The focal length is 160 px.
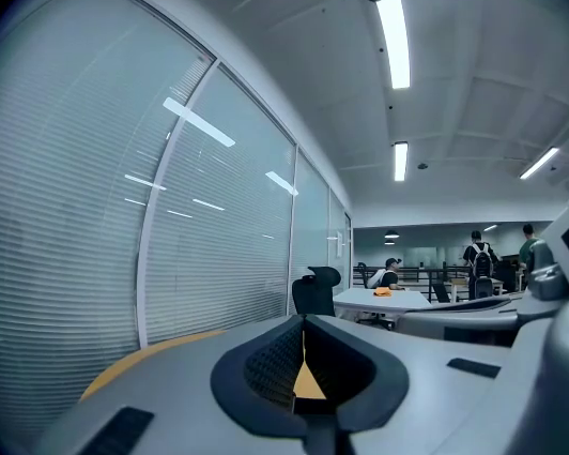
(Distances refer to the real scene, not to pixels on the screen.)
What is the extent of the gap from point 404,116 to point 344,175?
68.80 inches

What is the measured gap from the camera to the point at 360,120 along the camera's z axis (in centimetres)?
234.5

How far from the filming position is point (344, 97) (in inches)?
78.87

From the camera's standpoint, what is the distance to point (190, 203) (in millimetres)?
694

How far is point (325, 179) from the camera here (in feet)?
7.62

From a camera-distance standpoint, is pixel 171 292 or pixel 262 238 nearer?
pixel 171 292

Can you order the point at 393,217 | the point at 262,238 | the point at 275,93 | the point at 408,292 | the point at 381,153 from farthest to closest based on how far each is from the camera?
the point at 393,217
the point at 381,153
the point at 408,292
the point at 275,93
the point at 262,238

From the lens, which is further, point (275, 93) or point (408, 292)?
point (408, 292)

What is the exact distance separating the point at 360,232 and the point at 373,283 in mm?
2564

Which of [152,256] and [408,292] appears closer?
[152,256]

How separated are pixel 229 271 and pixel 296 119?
69.48 inches

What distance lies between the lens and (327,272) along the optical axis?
1.01m

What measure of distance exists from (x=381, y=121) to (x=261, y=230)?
9.322ft

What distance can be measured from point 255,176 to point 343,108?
2212mm

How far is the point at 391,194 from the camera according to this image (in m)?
3.60

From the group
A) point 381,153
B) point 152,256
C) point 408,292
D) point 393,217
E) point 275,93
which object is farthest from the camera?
point 393,217

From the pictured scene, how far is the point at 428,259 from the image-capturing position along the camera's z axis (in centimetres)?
338.0

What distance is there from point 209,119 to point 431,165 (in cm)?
471.1

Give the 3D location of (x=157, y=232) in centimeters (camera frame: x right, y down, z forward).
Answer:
(-50.0, 1.4, 56.4)

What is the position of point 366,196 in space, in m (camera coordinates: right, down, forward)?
(2.149, -0.855, 3.957)

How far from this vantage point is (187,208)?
681mm

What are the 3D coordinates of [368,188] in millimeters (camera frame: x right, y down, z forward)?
(2202, -1057, 3927)

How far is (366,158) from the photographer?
10.622 feet
